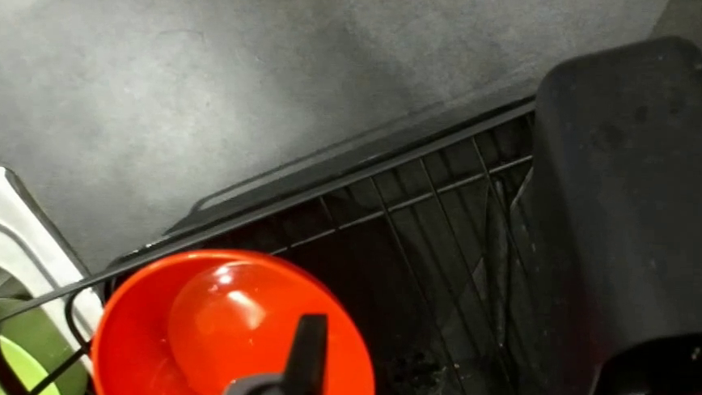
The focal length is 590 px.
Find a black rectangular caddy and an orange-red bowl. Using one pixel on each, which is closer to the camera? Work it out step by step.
Black rectangular caddy: at (674, 210), depth ≈ 14.5 cm
Orange-red bowl: at (212, 330), depth ≈ 33.4 cm
Comparison: 14.5 < 33.4
Closer to the camera: black rectangular caddy
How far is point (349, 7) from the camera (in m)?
0.314
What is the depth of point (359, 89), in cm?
32.9
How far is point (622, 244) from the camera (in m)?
0.146
